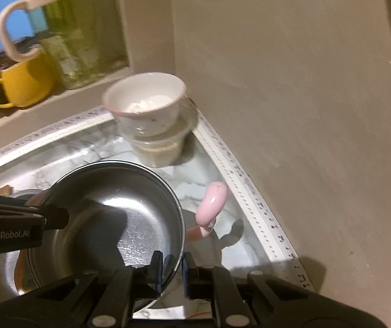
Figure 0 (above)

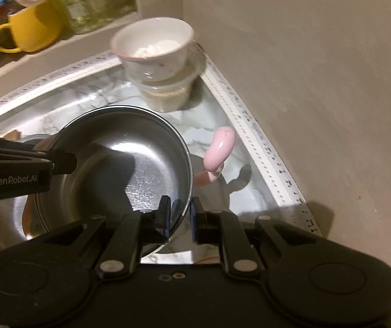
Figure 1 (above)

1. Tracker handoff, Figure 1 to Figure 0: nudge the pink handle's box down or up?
down
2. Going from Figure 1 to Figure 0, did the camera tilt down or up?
up
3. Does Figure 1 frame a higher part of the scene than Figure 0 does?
no
